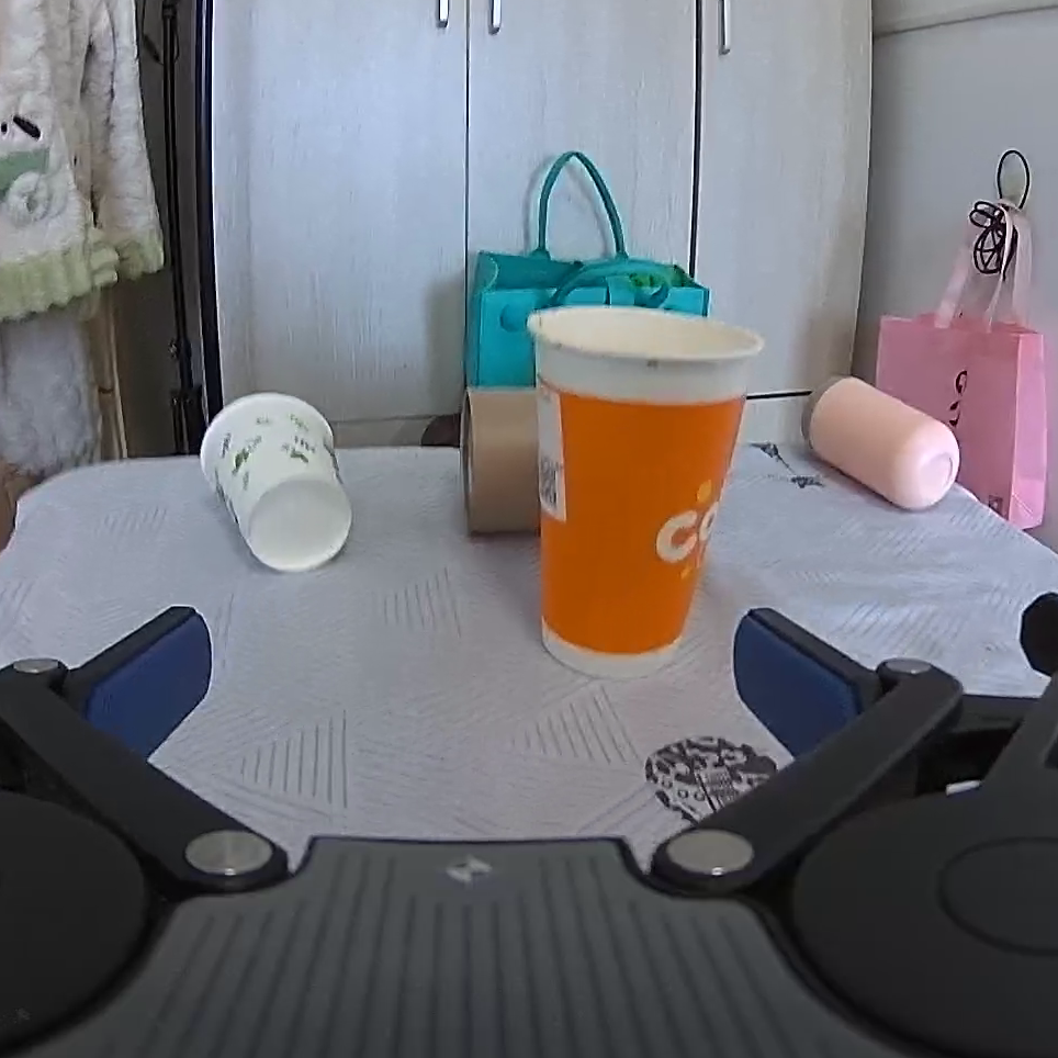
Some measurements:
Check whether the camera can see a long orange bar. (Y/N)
N
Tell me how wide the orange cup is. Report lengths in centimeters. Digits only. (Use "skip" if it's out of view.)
6.9
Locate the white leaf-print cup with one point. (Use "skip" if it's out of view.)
277,477
